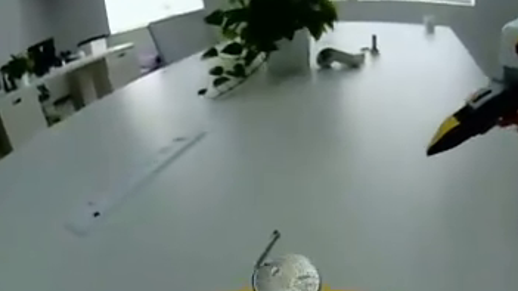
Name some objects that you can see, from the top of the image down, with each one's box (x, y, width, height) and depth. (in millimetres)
- white desk: [30, 43, 109, 65]; 2803 mm
- white cabinet: [106, 46, 34, 44]; 2784 mm
- clear plastic ruler: [65, 131, 142, 105]; 385 mm

